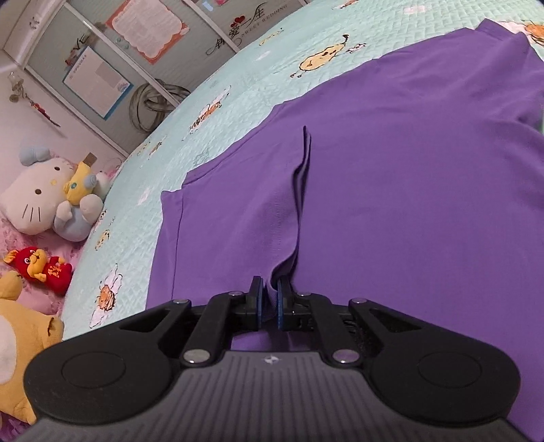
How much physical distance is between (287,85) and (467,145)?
31.1 centimetres

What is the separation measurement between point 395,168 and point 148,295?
28.4 centimetres

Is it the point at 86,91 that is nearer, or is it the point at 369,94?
the point at 369,94

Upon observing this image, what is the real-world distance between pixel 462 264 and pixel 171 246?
28.7 centimetres

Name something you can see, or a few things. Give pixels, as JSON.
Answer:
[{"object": "white cat", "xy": [51, 201]}]

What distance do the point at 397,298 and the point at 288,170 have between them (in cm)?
14.0

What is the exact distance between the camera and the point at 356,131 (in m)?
0.202

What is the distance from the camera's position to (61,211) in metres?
0.835

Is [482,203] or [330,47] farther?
[330,47]

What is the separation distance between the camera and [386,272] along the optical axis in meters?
0.126

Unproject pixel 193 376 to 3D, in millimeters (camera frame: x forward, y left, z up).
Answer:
(51, 20, -38)

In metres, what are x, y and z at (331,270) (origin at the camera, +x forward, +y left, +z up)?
(0.148, -0.035, -0.029)

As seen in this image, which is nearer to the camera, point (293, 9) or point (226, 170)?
point (226, 170)

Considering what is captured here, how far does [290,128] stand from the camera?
0.890ft

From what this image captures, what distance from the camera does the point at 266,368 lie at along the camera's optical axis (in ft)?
0.187

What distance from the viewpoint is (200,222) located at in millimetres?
273

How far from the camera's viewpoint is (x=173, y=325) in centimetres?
7.0

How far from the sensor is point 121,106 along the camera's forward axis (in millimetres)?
1740
